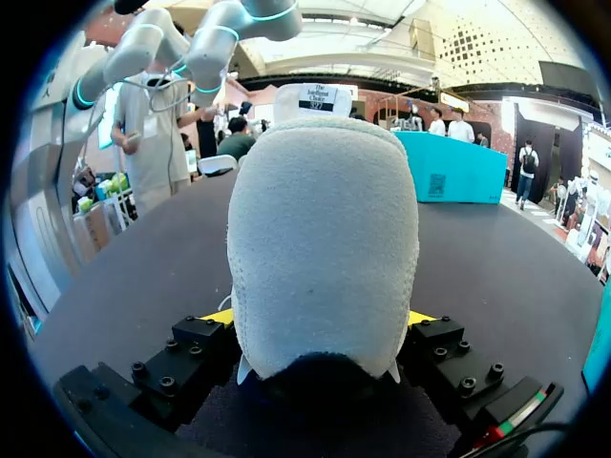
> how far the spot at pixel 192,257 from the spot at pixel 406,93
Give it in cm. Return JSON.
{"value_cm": 743.3}
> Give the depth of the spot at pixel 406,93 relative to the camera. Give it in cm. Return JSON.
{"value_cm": 501.7}
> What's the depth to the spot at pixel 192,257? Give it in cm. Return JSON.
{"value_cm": 21.0}
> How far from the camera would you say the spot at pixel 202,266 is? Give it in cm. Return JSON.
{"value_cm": 19.4}
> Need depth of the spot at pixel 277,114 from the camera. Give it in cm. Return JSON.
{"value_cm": 16.1}
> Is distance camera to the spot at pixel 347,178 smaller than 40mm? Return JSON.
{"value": false}
